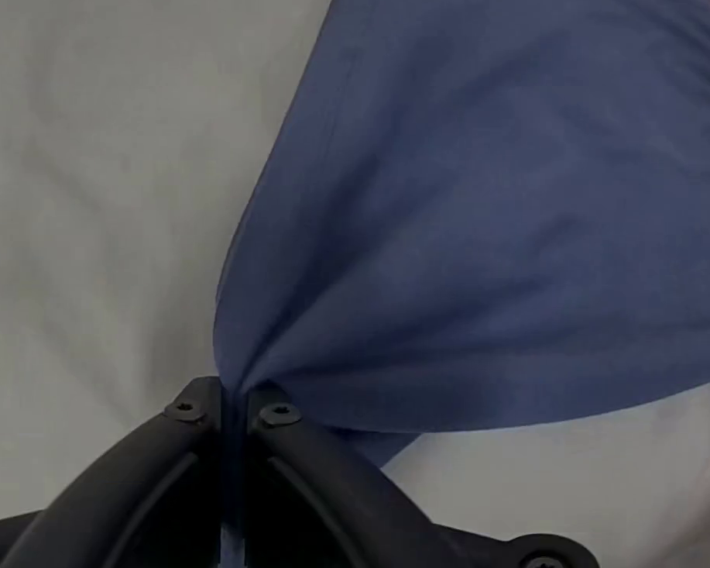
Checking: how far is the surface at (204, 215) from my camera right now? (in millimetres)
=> 163
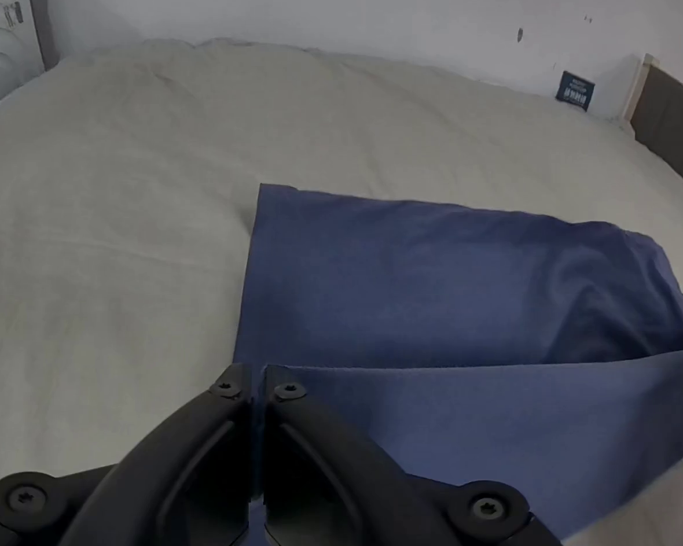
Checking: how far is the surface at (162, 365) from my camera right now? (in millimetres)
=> 193
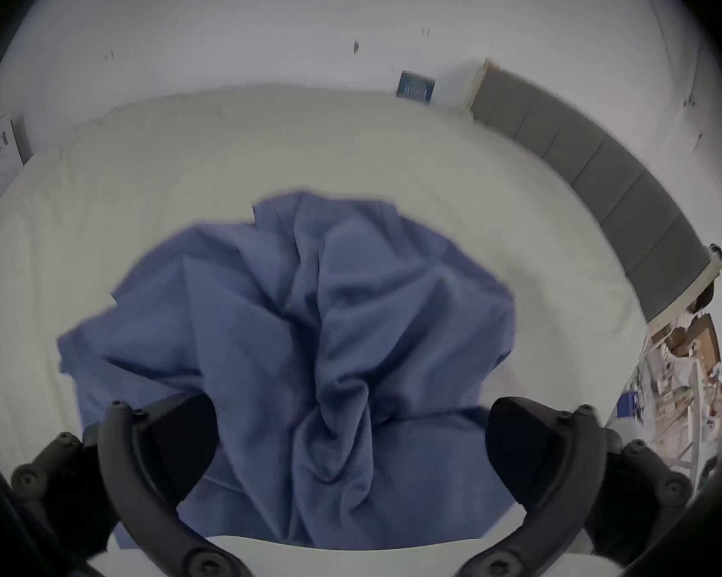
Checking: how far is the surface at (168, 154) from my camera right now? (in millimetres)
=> 256
